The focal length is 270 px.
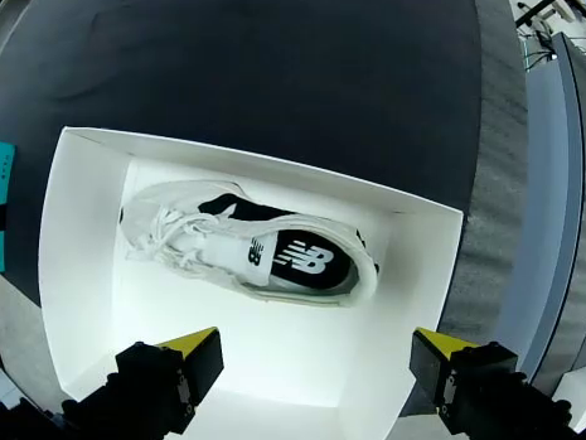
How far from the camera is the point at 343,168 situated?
0.319 meters

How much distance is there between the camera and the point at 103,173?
268 millimetres

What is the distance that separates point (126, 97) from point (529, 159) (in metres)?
0.684

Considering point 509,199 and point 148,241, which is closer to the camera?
point 148,241

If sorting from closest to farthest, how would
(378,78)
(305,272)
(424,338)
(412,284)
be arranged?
(424,338) < (412,284) < (305,272) < (378,78)

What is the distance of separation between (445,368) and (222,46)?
0.422m

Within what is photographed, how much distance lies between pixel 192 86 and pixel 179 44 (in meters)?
0.091

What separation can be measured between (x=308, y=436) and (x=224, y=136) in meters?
0.399

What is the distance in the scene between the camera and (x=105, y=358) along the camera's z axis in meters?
0.290

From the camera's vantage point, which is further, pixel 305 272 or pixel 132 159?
pixel 132 159

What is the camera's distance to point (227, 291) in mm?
320

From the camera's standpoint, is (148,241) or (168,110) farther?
(168,110)

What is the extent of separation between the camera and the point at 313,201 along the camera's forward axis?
1.037 feet

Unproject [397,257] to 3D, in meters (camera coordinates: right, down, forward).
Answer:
(0.117, 0.042, 0.281)

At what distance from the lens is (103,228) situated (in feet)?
0.954

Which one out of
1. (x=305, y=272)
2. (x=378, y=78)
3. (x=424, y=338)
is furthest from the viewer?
(x=378, y=78)

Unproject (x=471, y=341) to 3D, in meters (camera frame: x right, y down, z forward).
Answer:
(0.287, 0.196, 0.327)

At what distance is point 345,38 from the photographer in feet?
1.037

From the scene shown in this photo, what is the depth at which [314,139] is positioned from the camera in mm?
318

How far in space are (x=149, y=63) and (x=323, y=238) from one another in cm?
37.2

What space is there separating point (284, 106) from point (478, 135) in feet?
0.948

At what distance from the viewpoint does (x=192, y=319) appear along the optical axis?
0.320m

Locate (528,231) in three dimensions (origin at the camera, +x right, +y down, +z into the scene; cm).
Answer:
(45.7, 1.6, 36.9)
